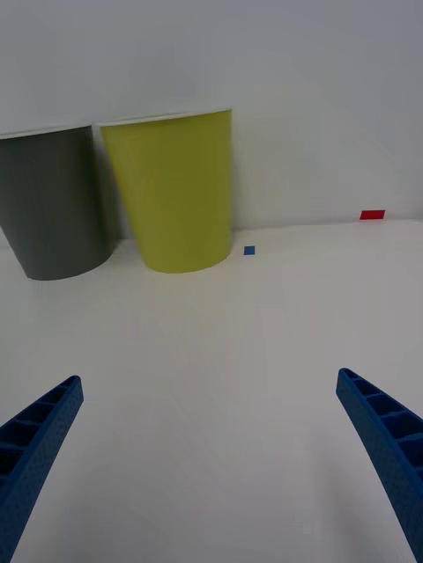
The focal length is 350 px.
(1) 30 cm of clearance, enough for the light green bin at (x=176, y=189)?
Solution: Yes
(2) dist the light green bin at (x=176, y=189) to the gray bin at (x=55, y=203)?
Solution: About 19.1 cm
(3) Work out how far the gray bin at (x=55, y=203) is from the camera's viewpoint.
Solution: About 51.8 cm
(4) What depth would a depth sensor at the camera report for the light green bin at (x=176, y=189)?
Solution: About 48.1 cm
